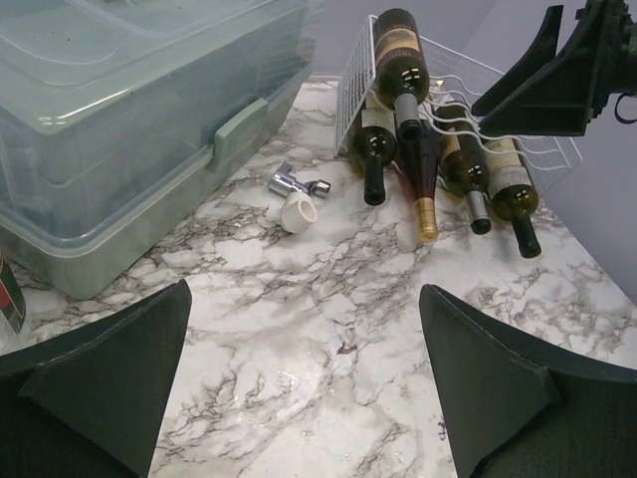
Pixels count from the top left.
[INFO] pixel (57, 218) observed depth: 26.3 cm.
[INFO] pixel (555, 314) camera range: 60.3 cm.
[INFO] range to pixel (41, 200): 25.4 cm.
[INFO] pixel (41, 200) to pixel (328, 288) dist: 30.8 cm.
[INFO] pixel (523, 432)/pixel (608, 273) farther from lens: Pixel (608, 273).
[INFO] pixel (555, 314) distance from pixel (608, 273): 25.0 cm.
